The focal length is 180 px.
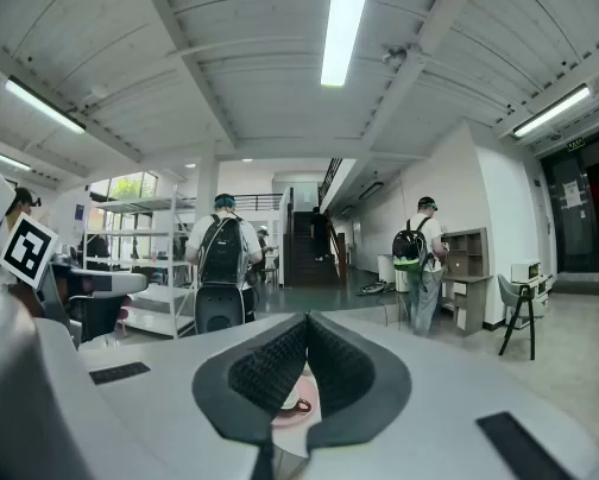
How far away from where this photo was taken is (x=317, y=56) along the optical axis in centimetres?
126.6

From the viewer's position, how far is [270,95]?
5.938ft

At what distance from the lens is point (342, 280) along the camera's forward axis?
475.1cm

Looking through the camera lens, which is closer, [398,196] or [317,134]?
[317,134]

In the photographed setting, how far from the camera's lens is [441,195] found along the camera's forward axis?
8.486 ft

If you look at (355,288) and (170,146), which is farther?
(355,288)

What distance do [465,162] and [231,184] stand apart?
7776mm

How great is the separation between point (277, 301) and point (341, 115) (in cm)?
337.8

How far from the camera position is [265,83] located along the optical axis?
1.62m

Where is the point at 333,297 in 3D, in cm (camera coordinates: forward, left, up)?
(349.8, -66.6, -115.5)

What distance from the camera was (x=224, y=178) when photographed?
731.5 cm

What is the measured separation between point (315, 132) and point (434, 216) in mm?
2631

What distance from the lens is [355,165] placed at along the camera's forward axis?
3211 millimetres

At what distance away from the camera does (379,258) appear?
4182mm

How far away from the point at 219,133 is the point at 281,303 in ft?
9.84

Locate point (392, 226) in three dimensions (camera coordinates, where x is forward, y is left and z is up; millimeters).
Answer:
(4442, -2481, 338)

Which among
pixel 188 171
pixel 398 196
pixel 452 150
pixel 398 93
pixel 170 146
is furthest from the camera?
pixel 188 171

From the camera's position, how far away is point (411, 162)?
3339mm

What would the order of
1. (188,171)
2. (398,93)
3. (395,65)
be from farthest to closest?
(188,171)
(398,93)
(395,65)

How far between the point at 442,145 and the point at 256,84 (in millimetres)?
3103

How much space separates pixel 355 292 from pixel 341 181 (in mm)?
2661

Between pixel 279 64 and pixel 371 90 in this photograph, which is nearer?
pixel 279 64

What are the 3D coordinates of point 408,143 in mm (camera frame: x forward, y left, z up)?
(2717, -2005, 1763)
